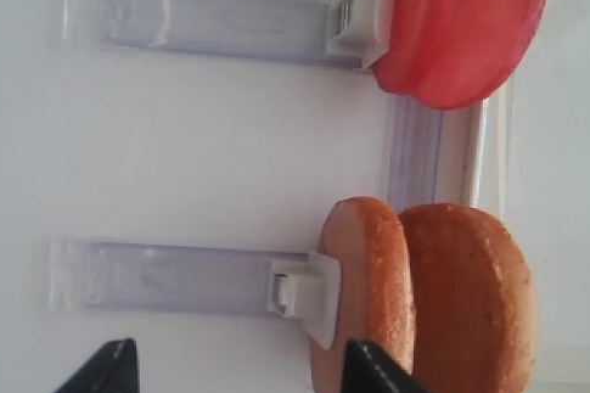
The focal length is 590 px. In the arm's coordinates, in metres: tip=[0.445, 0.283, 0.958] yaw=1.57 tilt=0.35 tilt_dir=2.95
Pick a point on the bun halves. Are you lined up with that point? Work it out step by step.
Bun halves: at (443, 315)
Going straight down, the gripper lands at: (211, 271)
Error right in the image ≈ 0.091 m
Error up in the image ≈ -0.013 m
Image right, in the arm's axes = (cos(yaw), sin(yaw)) = (cos(1.57), sin(1.57)) = (0.001, 1.000)
Image up, in the arm's axes = (-sin(yaw), cos(yaw)) = (-1.000, 0.001)
Move = error right × image right + error up × image up = 0.091 × (0.001, 1.000) + (-0.013) × (-1.000, 0.001) = (0.013, 0.091) m
Target = tip + move = (0.445, 0.283) + (0.013, 0.091) = (0.458, 0.374) m
Length of the move = √(0.013² + 0.091²) = 0.092 m
Lined up (within 0.02 m)? 0.092 ≥ 0.02, so no
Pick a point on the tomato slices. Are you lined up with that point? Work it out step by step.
Tomato slices: at (461, 22)
Going straight down, the gripper lands at: (211, 271)
Error right in the image ≈ 0.096 m
Error up in the image ≈ 0.103 m
Image right, in the arm's axes = (cos(yaw), sin(yaw)) = (cos(1.57), sin(1.57)) = (0.001, 1.000)
Image up, in the arm's axes = (-sin(yaw), cos(yaw)) = (-1.000, 0.001)
Move = error right × image right + error up × image up = 0.096 × (0.001, 1.000) + 0.103 × (-1.000, 0.001) = (-0.103, 0.096) m
Target = tip + move = (0.445, 0.283) + (-0.103, 0.096) = (0.342, 0.379) m
Length of the move = √((-0.103)² + 0.096²) = 0.141 m
Lined up (within 0.02 m)? 0.141 ≥ 0.02, so no
